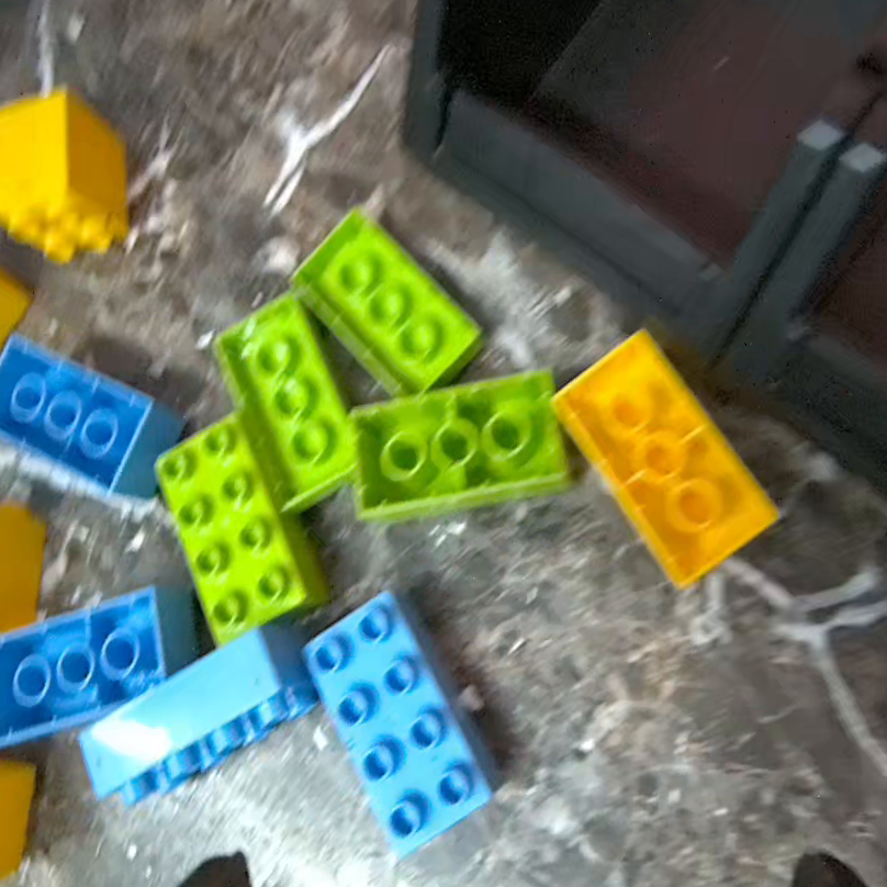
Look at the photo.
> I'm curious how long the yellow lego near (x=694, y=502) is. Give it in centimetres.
6.4
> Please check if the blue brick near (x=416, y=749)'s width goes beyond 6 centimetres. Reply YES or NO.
NO.
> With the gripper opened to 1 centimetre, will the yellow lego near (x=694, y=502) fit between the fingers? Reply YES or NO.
NO.
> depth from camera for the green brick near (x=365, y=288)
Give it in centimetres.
24.7
